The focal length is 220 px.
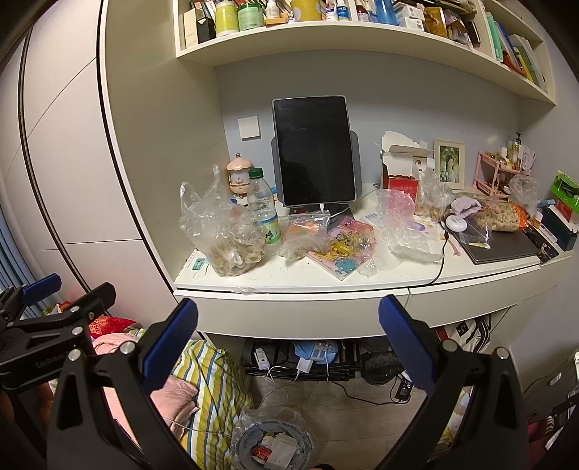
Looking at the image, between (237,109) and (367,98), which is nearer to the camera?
(367,98)

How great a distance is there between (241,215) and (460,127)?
3.425 ft

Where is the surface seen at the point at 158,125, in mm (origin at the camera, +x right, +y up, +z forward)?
(-326, 287, 437)

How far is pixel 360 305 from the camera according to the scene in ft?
1.51

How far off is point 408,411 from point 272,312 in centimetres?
92.4

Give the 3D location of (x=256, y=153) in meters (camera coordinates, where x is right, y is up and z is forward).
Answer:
(-0.135, 0.369, 0.901)

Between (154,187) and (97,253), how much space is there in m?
0.41

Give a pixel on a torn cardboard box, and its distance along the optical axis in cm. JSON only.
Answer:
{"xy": [401, 163], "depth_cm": 61.9}

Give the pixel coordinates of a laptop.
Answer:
(499, 246)

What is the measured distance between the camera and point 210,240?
444 mm

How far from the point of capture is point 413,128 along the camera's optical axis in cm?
75.4

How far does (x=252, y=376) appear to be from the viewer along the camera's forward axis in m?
0.99

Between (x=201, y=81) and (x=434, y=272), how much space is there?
94.4 centimetres

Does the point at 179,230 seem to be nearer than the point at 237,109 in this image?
Yes

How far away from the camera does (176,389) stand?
1.601 ft

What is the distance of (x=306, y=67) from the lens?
0.68m

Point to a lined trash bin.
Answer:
(273,443)

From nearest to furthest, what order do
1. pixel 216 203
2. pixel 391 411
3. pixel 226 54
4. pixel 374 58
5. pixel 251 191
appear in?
1. pixel 216 203
2. pixel 251 191
3. pixel 226 54
4. pixel 374 58
5. pixel 391 411

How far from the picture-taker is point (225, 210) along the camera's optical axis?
450mm

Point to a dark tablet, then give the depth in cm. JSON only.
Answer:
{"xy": [313, 150], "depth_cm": 59.4}

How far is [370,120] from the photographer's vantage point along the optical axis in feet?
2.52

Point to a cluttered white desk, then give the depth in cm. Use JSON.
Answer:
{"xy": [326, 280], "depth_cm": 48.0}

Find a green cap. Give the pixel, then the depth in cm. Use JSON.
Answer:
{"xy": [256, 173], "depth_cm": 46.7}
